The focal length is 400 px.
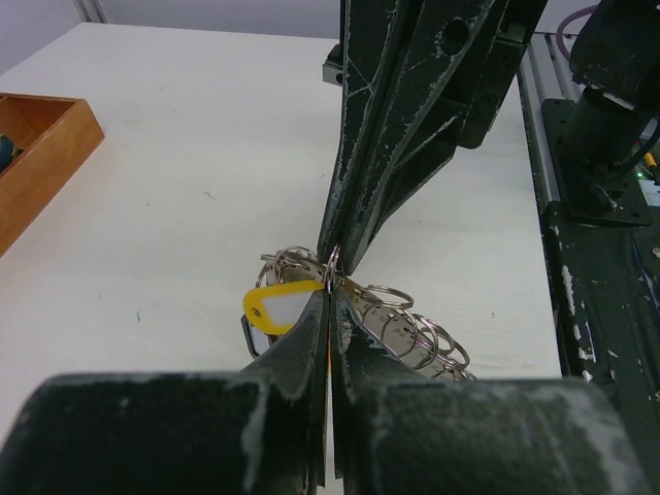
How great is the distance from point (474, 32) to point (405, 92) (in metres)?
0.024

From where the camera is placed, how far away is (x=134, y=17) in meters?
0.714

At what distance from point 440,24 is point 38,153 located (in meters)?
0.399

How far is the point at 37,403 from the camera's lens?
0.107 ft

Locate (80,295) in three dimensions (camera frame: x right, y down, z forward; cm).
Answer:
(-20.2, 3.9, 31.6)

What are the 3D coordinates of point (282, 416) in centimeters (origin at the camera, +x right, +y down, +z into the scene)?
(-0.6, 1.8, 4.3)

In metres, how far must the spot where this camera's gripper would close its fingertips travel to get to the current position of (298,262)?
0.020

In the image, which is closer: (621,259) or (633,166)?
(621,259)

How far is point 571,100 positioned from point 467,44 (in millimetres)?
440

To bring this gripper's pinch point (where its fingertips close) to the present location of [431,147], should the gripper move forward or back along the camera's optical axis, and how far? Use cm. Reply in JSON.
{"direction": "forward", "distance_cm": 2.0}

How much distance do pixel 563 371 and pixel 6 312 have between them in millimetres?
411

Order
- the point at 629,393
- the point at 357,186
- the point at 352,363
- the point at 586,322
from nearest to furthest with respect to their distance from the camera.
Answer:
the point at 352,363
the point at 357,186
the point at 629,393
the point at 586,322

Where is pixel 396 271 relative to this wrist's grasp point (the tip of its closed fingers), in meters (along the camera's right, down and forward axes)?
(0.051, 0.001, 0.177)

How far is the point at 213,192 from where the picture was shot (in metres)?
0.391

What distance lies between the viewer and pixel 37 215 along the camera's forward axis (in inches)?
14.77

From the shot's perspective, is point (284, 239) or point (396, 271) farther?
point (284, 239)

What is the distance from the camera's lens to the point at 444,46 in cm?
11.5

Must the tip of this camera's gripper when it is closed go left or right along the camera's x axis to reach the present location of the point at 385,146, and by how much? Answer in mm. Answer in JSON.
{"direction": "right", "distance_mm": 18}

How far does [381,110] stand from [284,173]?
11.46 inches

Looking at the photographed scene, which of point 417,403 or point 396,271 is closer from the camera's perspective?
point 417,403

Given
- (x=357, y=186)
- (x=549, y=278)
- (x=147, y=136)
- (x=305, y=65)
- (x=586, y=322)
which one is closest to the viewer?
(x=357, y=186)

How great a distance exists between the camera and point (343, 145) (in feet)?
0.423

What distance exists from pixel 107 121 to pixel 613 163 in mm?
552

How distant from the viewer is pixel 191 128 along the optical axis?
1.520 ft

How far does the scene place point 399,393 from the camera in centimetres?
3.3

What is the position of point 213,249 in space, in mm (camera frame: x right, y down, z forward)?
(-105, 2, 345)

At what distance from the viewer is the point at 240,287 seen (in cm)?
31.8
